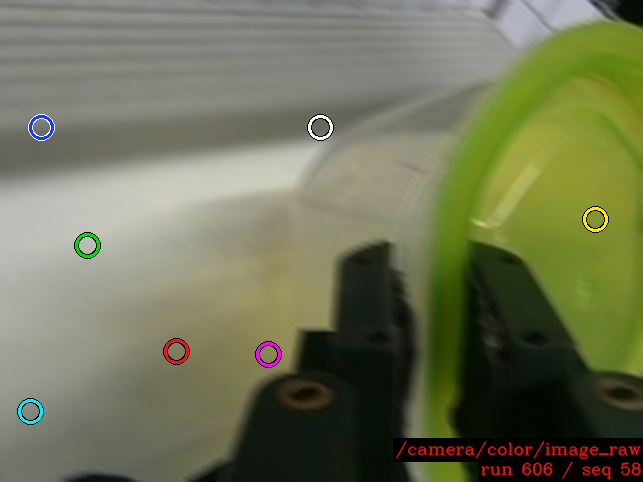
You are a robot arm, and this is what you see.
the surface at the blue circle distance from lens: 181 mm
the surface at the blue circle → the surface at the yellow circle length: 151 mm
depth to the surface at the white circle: 232 mm
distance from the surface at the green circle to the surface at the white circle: 100 mm
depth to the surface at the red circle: 155 mm
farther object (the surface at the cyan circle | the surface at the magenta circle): the surface at the magenta circle
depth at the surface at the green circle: 164 mm
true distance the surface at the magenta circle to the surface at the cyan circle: 57 mm
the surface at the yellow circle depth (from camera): 149 mm
